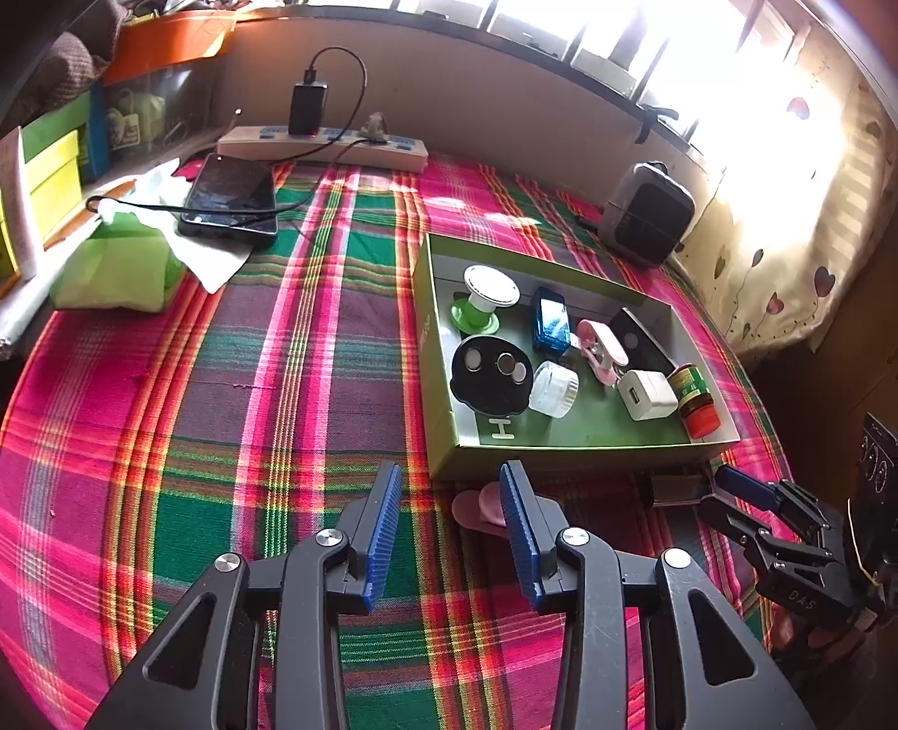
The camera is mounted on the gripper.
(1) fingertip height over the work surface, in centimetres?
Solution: approximately 2.4 cm
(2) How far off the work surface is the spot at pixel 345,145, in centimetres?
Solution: approximately 2.1 cm
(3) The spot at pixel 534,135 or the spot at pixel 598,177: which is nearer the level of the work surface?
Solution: the spot at pixel 598,177
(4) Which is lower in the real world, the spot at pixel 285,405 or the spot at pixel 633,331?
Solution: the spot at pixel 285,405
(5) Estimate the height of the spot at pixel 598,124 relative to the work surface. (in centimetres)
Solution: approximately 14.3 cm
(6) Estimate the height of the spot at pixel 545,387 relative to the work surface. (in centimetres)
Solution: approximately 2.5 cm
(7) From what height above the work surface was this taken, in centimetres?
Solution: approximately 14.4 cm
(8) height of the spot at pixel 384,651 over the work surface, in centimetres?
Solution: approximately 0.0 cm
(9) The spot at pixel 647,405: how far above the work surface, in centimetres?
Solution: approximately 1.9 cm
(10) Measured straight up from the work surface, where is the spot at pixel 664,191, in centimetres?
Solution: approximately 11.5 cm
